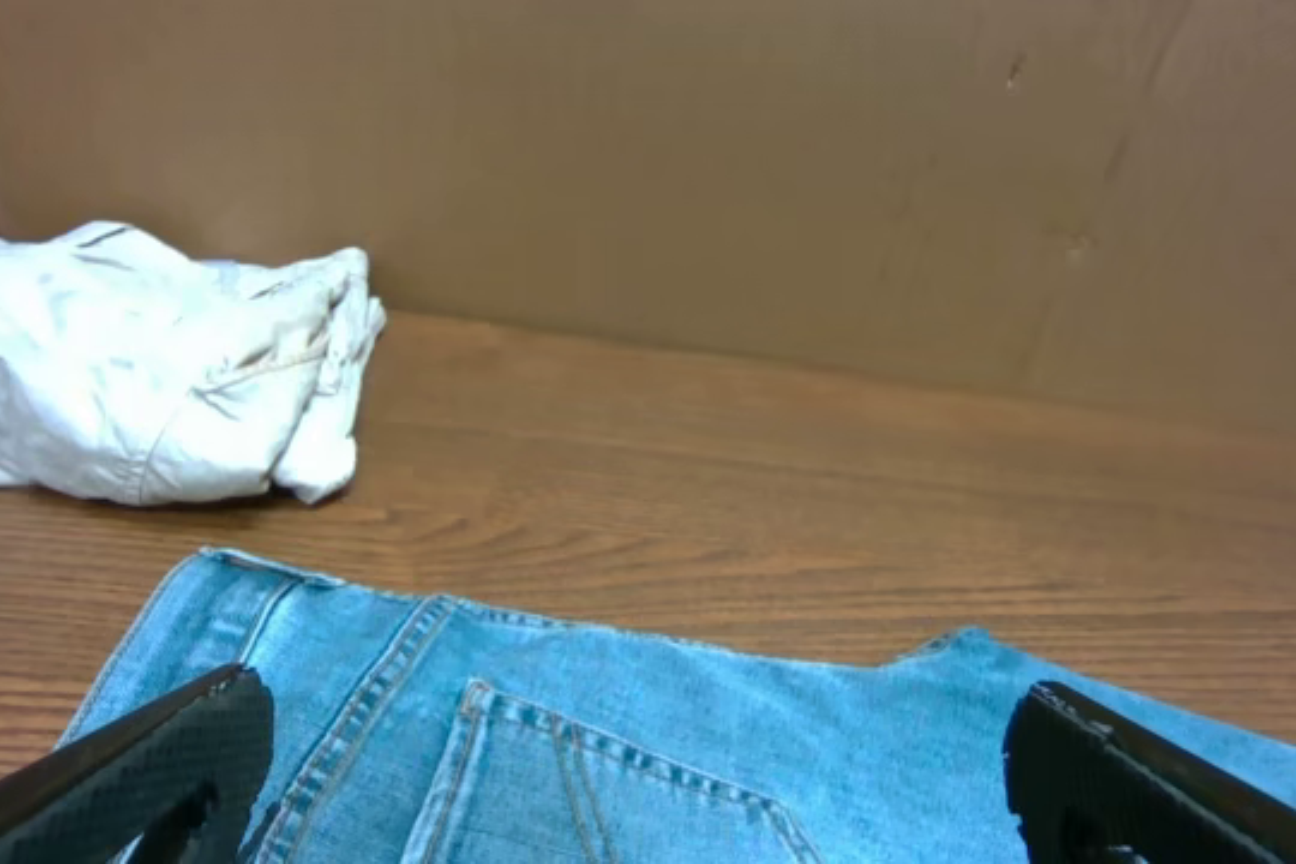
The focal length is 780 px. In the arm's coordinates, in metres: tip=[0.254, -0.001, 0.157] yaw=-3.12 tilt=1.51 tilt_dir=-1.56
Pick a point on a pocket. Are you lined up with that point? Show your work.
Pocket: at (550, 793)
Going straight down, the gripper lands: below the image
Offset right in the image: about -0.005 m
Offset up in the image: about 0.097 m
Image right, in the arm's axes = (cos(yaw), sin(yaw)) = (cos(-3.12), sin(-3.12)) = (-1.000, -0.022)
Image up, in the arm's axes = (-sin(yaw), cos(yaw)) = (0.022, -1.000)
Move = offset right * image right + offset up * image up = -0.005 * (-1.000, -0.022) + 0.097 * (0.022, -1.000) = (0.007, -0.097) m
Target = tip + move = (0.254, -0.001) + (0.007, -0.097) = (0.261, -0.098) m
Distance to move = sqrt(0.007^2 + (-0.097)^2) = 0.097 m
Lined up (within 0.02 m)? 0.097 >= 0.02, so no
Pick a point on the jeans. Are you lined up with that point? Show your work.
Jeans: at (502, 735)
Going straight down, the gripper lands: below the image
Offset right in the image: about -0.023 m
Offset up in the image: about 0.119 m
Image right, in the arm's axes = (cos(yaw), sin(yaw)) = (cos(-3.12), sin(-3.12)) = (-1.000, -0.022)
Image up, in the arm's axes = (-sin(yaw), cos(yaw)) = (0.022, -1.000)
Move = offset right * image right + offset up * image up = -0.023 * (-1.000, -0.022) + 0.119 * (0.022, -1.000) = (0.026, -0.118) m
Target = tip + move = (0.254, -0.001) + (0.026, -0.118) = (0.280, -0.119) m
Distance to move = sqrt(0.026^2 + (-0.118)^2) = 0.121 m
Lined up (within 0.02 m)? 0.121 >= 0.02, so no
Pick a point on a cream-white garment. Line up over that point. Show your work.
Cream-white garment: at (111, 370)
Going straight down, the gripper lands: below the image
Offset right in the image: about -0.234 m
Offset up in the image: about 0.261 m
Image right, in the arm's axes = (cos(yaw), sin(yaw)) = (cos(-3.12), sin(-3.12)) = (-1.000, -0.022)
Image up, in the arm's axes = (-sin(yaw), cos(yaw)) = (0.022, -1.000)
Move = offset right * image right + offset up * image up = -0.234 * (-1.000, -0.022) + 0.261 * (0.022, -1.000) = (0.240, -0.256) m
Target = tip + move = (0.254, -0.001) + (0.240, -0.256) = (0.494, -0.257) m
Distance to move = sqrt(0.240^2 + (-0.256)^2) = 0.351 m
Lined up already (within 0.02 m)? 0.351 >= 0.02, so no
